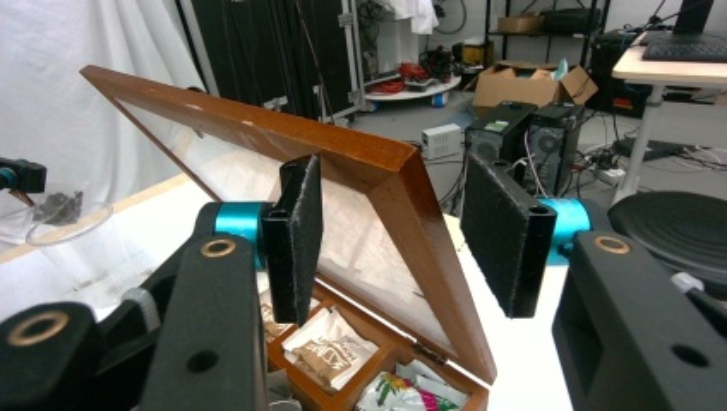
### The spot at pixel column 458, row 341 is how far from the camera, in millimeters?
Depth: 188 millimeters.

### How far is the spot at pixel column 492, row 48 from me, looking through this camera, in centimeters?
Maybe 289 centimeters.

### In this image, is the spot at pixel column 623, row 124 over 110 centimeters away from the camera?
yes

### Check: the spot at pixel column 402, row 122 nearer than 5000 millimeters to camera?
yes

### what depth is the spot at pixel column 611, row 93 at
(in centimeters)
Maybe 236 centimeters.

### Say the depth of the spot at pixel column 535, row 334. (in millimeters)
That's 305 millimeters.

